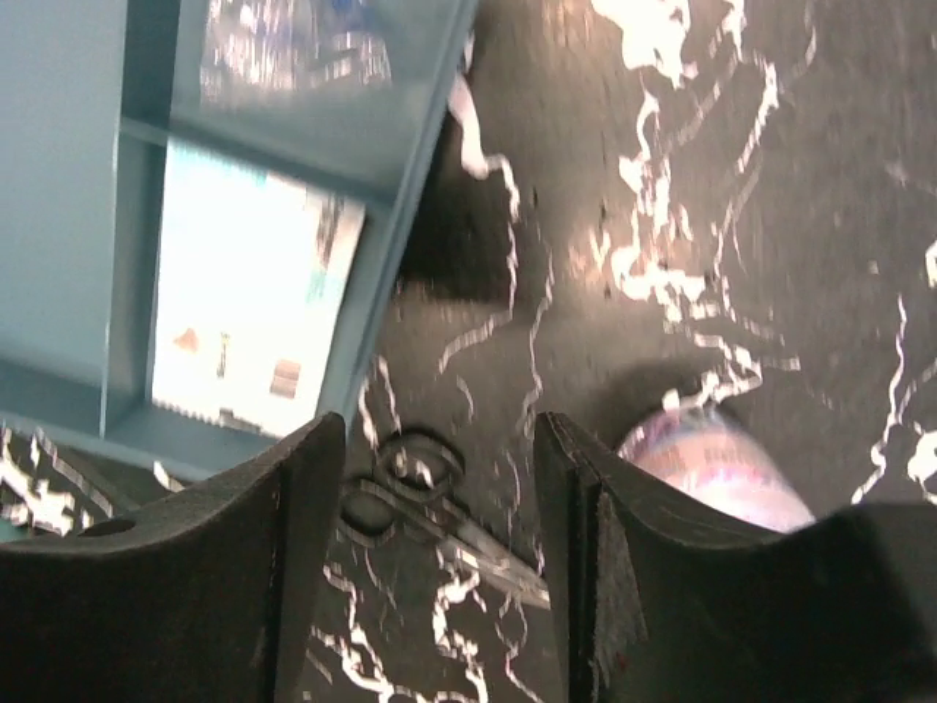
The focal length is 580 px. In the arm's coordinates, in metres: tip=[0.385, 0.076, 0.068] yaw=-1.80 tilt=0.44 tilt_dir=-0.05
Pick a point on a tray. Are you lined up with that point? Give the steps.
Tray: at (403, 220)
Going straight down, the gripper lands at: (455, 337)
Offset right in the image ≈ -0.016 m
Offset up in the image ≈ 0.041 m
Image right, in the arm's axes = (cos(yaw), sin(yaw)) = (cos(-1.80), sin(-1.80)) = (-0.227, -0.974)
Image up, in the arm's axes = (-sin(yaw), cos(yaw)) = (0.974, -0.227)
Move = offset right × image right + offset up × image up = -0.016 × (-0.227, -0.974) + 0.041 × (0.974, -0.227) = (0.044, 0.006) m
Target = tip + move = (0.385, 0.076) + (0.044, 0.006) = (0.429, 0.082) m
Distance to move = √(0.044² + 0.006²) = 0.044 m
Lined up (within 0.02 m)? 0.044 ≥ 0.02, so no
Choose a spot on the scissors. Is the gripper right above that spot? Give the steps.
Scissors: at (469, 547)
Going straight down, the gripper lands at: (455, 337)
Offset right in the image ≈ 0.007 m
Offset up in the image ≈ -0.095 m
Image right, in the arm's axes = (cos(yaw), sin(yaw)) = (cos(-1.80), sin(-1.80)) = (-0.227, -0.974)
Image up, in the arm's axes = (-sin(yaw), cos(yaw)) = (0.974, -0.227)
Move = offset right × image right + offset up × image up = 0.007 × (-0.227, -0.974) + (-0.095) × (0.974, -0.227) = (-0.094, 0.015) m
Target = tip + move = (0.385, 0.076) + (-0.094, 0.015) = (0.291, 0.091) m
Distance to move = √((-0.094)² + 0.015²) = 0.095 m
Lined up (within 0.02 m)? 0.095 ≥ 0.02, so no
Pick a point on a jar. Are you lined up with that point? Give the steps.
Jar: at (718, 456)
Going straight down, the gripper lands at: (455, 337)
Offset right in the image ≈ 0.085 m
Offset up in the image ≈ -0.023 m
Image right, in the arm's axes = (cos(yaw), sin(yaw)) = (cos(-1.80), sin(-1.80)) = (-0.227, -0.974)
Image up, in the arm's axes = (-sin(yaw), cos(yaw)) = (0.974, -0.227)
Move = offset right × image right + offset up × image up = 0.085 × (-0.227, -0.974) + (-0.023) × (0.974, -0.227) = (-0.042, -0.078) m
Target = tip + move = (0.385, 0.076) + (-0.042, -0.078) = (0.343, -0.002) m
Distance to move = √((-0.042)² + (-0.078)²) = 0.089 m
Lined up (within 0.02 m)? 0.089 ≥ 0.02, so no
